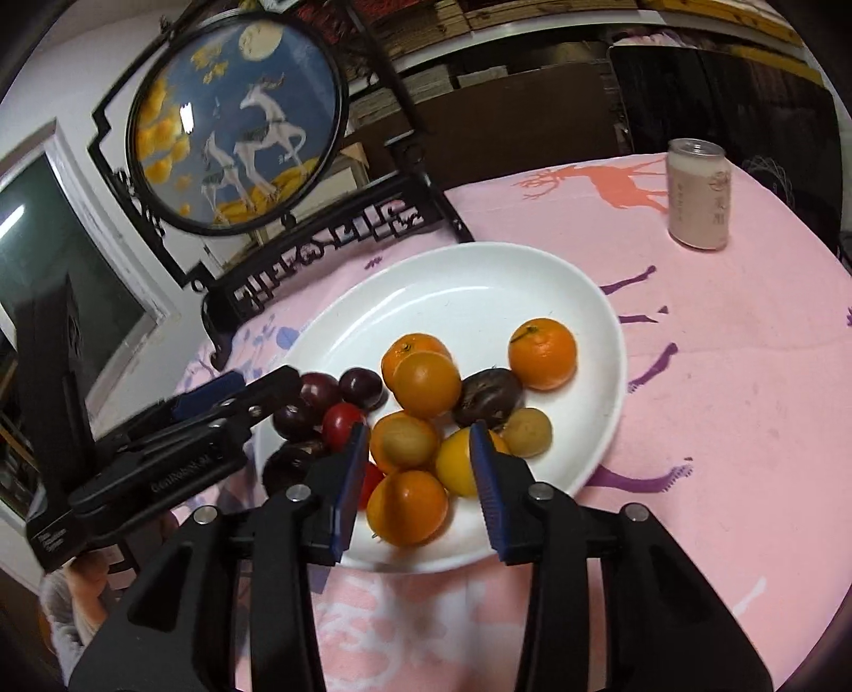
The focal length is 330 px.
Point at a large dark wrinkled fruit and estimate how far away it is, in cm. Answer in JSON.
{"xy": [492, 393], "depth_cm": 16.1}
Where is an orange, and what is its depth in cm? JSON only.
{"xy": [542, 347], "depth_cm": 16.6}
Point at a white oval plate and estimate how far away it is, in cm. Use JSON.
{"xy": [472, 294], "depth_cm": 26.8}
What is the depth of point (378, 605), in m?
0.136
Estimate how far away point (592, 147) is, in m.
0.754
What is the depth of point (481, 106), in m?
0.785
